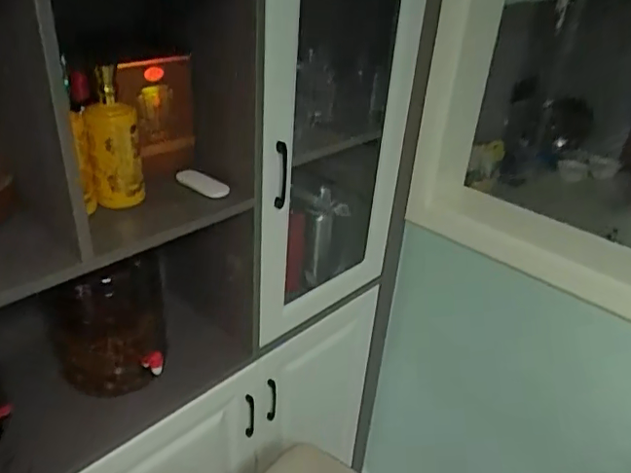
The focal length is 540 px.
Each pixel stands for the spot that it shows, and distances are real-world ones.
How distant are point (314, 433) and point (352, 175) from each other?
0.621 m

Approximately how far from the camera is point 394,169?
4.087ft

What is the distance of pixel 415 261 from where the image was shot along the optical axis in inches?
51.93

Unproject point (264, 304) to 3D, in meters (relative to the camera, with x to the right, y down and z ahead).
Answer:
(-0.100, 0.133, 1.061)

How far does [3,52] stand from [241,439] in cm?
85.3

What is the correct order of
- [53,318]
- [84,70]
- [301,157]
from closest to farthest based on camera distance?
[84,70]
[53,318]
[301,157]

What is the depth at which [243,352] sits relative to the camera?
1.069m

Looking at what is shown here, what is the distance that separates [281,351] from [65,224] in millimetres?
580

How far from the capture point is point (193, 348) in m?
1.052

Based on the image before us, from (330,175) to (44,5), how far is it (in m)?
0.659

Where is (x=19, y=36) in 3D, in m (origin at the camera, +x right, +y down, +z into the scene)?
(-0.315, -0.213, 0.577)

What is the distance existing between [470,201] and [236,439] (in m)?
0.728

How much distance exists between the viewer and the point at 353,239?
1.251 metres

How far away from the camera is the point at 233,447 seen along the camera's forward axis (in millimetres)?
1126

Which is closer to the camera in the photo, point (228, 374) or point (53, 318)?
point (53, 318)

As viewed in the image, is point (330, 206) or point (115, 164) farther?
point (330, 206)

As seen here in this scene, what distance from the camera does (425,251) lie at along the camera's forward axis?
50.62 inches

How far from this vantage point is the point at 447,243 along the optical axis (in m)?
1.250

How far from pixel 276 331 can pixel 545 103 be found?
1538mm

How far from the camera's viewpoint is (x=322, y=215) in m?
1.181

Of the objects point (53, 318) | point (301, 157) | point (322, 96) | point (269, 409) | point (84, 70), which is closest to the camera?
point (84, 70)

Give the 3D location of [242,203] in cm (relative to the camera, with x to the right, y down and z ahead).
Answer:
(-11.6, -5.2, 86.8)

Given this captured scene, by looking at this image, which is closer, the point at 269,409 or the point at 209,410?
the point at 209,410
